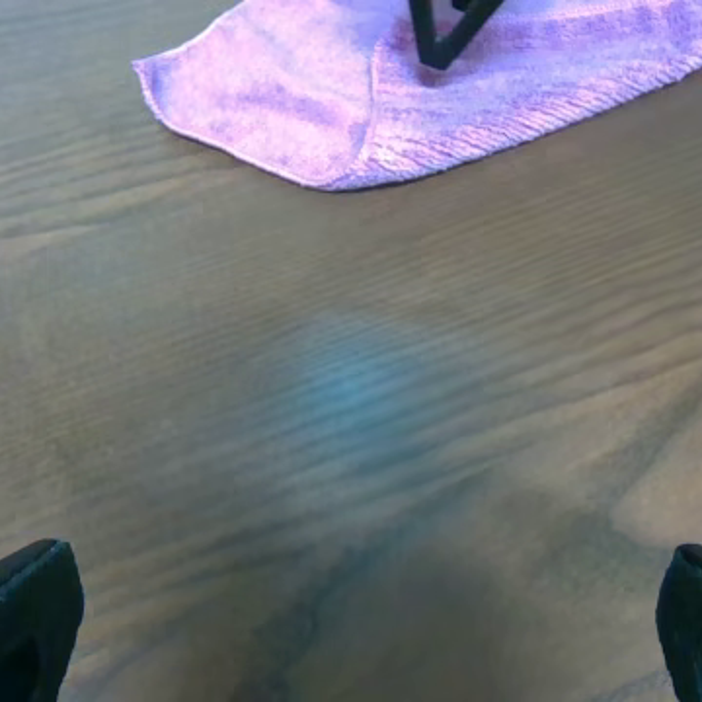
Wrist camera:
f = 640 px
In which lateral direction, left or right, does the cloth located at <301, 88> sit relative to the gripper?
Left.
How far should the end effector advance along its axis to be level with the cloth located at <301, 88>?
11.2 in.
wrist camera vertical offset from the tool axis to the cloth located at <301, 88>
Up: 2.0 in.
